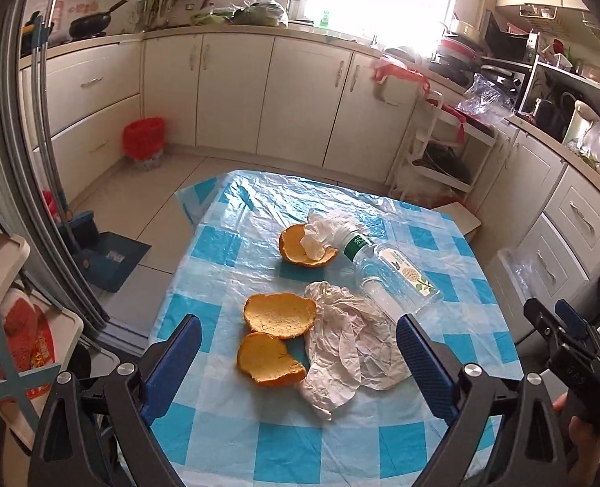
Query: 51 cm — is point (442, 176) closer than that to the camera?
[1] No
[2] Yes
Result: 1
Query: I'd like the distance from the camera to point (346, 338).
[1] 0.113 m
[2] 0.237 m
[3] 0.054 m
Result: 2
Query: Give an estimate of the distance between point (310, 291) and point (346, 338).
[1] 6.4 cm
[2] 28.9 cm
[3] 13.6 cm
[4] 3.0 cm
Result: 1
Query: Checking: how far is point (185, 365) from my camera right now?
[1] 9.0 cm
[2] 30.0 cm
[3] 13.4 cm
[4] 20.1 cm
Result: 1
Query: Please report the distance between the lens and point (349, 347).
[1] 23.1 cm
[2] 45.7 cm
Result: 1
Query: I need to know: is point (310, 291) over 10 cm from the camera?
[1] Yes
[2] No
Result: 1
